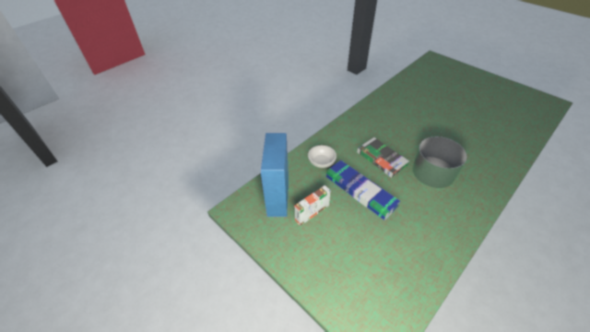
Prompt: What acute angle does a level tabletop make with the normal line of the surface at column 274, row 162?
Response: 90 deg.

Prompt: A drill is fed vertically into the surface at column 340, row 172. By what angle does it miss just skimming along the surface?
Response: 89 deg.

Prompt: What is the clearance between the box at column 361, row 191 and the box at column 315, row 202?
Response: 76mm.

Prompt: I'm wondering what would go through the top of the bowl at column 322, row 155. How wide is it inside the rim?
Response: 87mm.

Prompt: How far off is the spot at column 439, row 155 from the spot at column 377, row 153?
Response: 211mm.

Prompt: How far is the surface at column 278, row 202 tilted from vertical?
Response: 0 deg.

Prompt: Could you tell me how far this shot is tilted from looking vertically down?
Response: 43 deg.

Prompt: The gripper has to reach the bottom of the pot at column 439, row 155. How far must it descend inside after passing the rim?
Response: 92mm.

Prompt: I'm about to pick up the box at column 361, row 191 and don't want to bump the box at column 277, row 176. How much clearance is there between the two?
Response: 124mm.

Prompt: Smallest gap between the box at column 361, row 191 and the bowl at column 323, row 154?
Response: 12mm.

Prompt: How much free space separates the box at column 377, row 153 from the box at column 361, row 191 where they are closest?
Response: 83mm.

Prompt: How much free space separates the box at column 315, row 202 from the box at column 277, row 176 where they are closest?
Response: 28mm.

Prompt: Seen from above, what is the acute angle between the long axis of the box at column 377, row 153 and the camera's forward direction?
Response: 38 deg.

